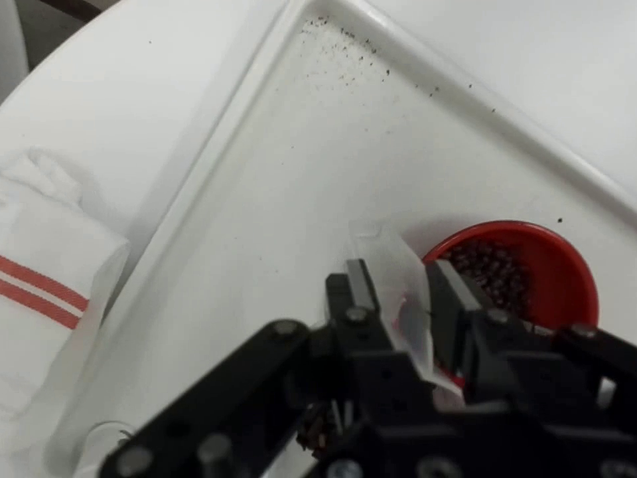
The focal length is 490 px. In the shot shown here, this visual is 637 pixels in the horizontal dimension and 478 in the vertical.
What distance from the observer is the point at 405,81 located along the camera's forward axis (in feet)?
1.277

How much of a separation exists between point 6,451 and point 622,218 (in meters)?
0.525

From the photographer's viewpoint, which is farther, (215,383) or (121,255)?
(121,255)

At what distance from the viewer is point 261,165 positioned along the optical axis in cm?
38.9

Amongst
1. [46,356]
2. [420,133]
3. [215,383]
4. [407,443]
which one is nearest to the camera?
[407,443]

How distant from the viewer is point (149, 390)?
1.344 feet

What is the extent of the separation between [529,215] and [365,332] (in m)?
0.344

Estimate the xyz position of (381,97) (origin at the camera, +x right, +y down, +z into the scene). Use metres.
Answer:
(0.050, -0.112, 0.390)

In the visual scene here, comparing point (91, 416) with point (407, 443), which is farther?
point (91, 416)

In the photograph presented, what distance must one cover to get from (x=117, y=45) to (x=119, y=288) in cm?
18.7

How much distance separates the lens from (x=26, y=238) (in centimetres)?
34.4

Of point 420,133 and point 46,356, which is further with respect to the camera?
point 420,133

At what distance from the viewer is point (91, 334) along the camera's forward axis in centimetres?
36.7

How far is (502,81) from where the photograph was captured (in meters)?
0.403

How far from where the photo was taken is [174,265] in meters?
0.395

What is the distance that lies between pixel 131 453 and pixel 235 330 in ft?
1.087

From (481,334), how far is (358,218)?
0.934ft

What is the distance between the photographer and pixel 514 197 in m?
0.416

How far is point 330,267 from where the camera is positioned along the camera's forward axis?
1.342 ft

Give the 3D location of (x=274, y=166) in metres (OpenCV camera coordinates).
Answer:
(-0.036, -0.058, 0.390)

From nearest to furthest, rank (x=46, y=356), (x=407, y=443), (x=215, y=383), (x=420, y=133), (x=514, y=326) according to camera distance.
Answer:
(x=407, y=443) < (x=215, y=383) < (x=514, y=326) < (x=46, y=356) < (x=420, y=133)

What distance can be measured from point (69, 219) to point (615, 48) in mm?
455

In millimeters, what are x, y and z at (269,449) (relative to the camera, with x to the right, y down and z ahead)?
(-11, 48, 111)
